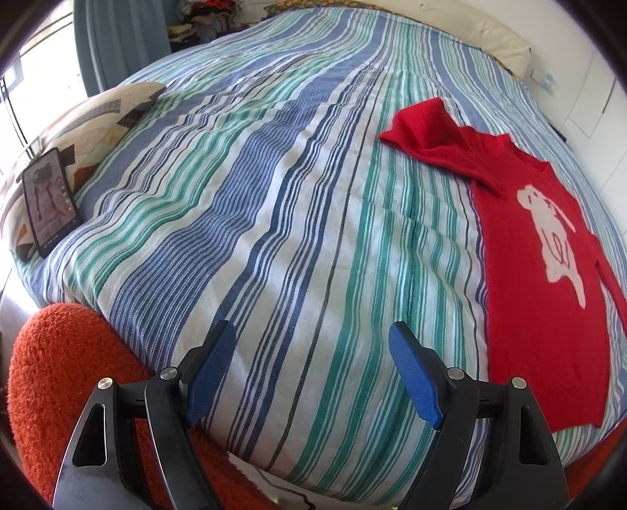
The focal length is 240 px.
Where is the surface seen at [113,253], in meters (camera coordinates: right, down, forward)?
(-0.149, -0.006, 0.138)

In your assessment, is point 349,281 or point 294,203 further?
point 294,203

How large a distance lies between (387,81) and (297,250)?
1.581ft

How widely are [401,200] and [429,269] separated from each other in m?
0.073

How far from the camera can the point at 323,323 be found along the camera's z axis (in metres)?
0.144

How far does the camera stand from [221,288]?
0.144m

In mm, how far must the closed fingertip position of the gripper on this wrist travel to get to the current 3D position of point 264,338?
28

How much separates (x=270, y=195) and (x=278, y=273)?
8.3cm

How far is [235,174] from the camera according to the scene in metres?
0.224

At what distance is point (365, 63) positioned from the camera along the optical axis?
1.643 feet

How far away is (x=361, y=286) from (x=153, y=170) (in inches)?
10.23

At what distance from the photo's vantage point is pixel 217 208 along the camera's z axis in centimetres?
20.3

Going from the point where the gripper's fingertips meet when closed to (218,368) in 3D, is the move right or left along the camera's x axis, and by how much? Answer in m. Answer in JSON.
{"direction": "left", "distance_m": 0.038}

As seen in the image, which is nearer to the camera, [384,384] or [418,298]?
[384,384]

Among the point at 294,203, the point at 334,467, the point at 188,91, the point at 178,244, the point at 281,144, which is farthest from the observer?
the point at 188,91

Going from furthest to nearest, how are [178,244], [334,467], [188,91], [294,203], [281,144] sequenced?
[188,91] > [281,144] > [294,203] > [178,244] > [334,467]

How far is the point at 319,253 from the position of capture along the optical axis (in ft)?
0.590

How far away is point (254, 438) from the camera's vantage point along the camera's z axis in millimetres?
101

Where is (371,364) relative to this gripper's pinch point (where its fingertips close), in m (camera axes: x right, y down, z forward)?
(0.036, 0.027, 0.001)

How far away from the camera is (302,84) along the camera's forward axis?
0.356m

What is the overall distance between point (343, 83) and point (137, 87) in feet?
1.276

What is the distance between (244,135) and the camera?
0.823 ft

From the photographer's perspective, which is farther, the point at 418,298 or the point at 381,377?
the point at 418,298

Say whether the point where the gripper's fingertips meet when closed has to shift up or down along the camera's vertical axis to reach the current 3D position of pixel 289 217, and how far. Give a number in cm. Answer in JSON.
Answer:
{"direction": "up", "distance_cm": 7.0}

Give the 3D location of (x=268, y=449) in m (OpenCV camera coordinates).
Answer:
(-0.023, 0.102, 0.100)

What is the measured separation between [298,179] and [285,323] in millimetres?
139

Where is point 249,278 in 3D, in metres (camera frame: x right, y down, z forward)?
(-0.041, 0.012, 0.157)
